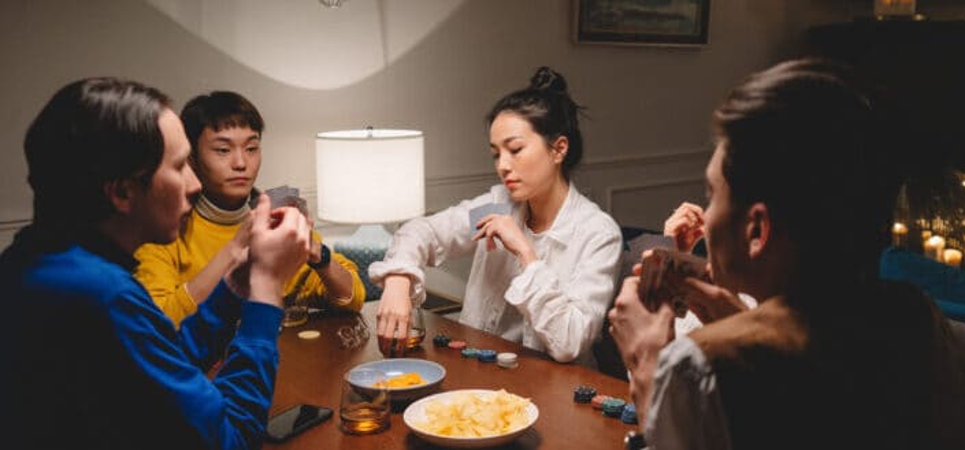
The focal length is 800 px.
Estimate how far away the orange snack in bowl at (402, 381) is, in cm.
149.9
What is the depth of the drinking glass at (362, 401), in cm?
135.9
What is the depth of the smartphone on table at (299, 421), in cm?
138.3
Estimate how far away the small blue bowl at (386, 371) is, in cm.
156.0
